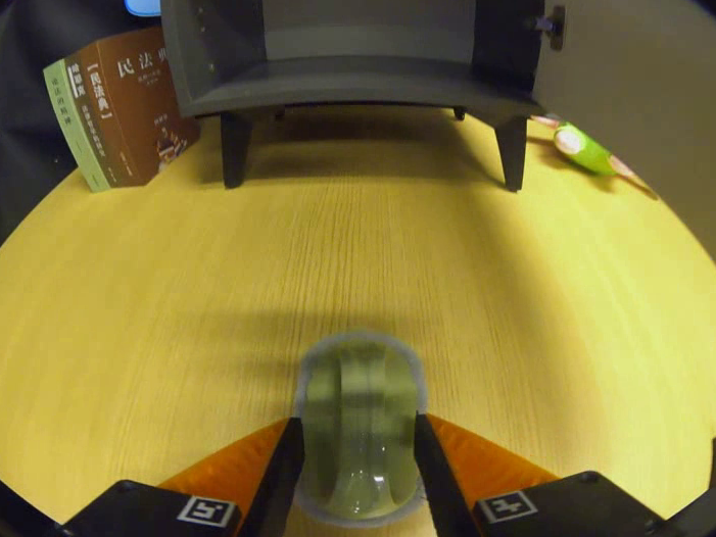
Which is at less depth: the small grey cabinet at x=355, y=34 or the yellow wooden table at x=126, y=309?
yellow wooden table
Depth reading at pixel x=90, y=332 in centimeters? Just the number.
22.3
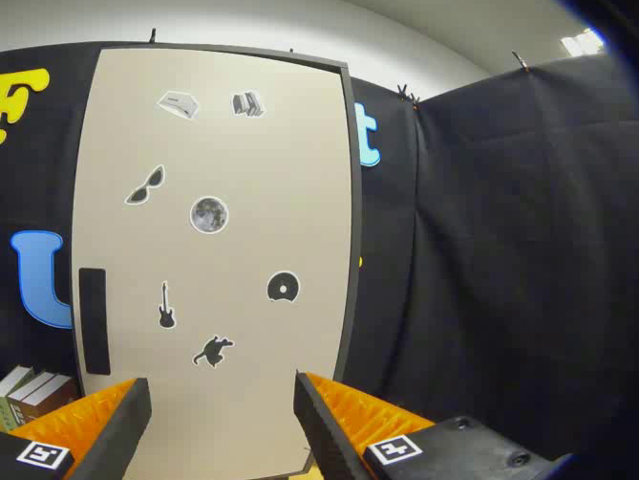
Depth reading at pixel x=486, y=250 in centimeters? Just the number.
85.7
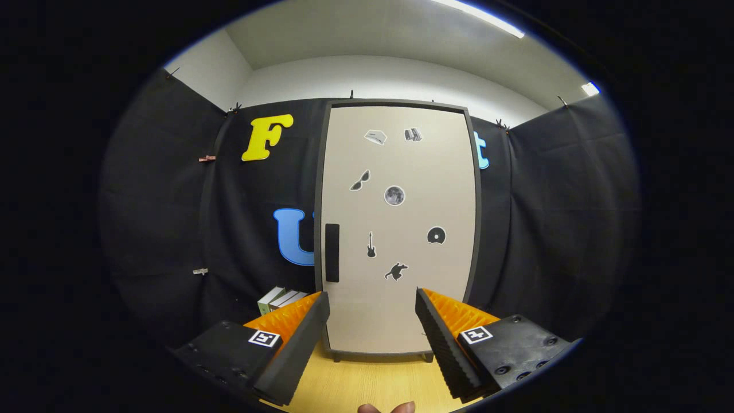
Depth reading at the dark vertical handle at x=332, y=252 in centimeters? Just the number.
40.9
